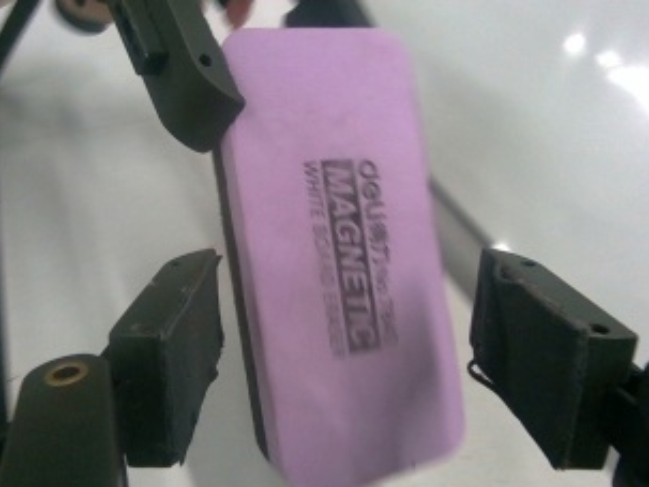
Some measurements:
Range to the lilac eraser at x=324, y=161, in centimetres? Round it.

10 centimetres.

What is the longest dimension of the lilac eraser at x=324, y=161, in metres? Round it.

0.09 metres.

